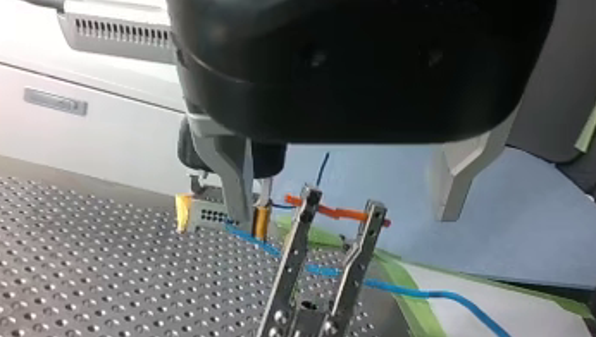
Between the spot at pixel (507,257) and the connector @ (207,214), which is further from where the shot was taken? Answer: spot at pixel (507,257)
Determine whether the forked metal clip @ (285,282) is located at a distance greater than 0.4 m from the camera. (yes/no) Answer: no
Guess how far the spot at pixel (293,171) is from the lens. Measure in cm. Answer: 88.8
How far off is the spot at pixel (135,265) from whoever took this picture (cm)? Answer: 44.8
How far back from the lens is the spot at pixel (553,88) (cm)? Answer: 114.6
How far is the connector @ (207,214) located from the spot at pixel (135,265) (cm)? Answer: 12.9
